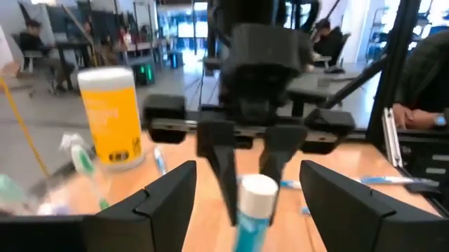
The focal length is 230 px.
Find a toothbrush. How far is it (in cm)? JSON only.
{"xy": [85, 167], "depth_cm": 21.8}
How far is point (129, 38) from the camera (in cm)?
467.2
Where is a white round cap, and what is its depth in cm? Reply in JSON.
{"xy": [109, 78], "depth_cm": 44.1}
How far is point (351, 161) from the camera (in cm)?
55.2
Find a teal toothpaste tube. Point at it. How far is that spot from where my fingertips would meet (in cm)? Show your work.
Where the fingertips would meet: pixel (247, 167), depth ≈ 11.0 cm
Teal toothpaste tube: pixel (257, 192), depth ≈ 13.6 cm
Forward = object depth − fingertip depth = 13.6 − 11.0 = 2.6 cm
Right of the fingertips ≈ 0.9 cm
Down from the fingertips ≈ 2.0 cm
Distance = √(forward² + right² + down²) = √(2.6² + 0.9² + 2.0²) = 3.4 cm
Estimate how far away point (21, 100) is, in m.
3.924
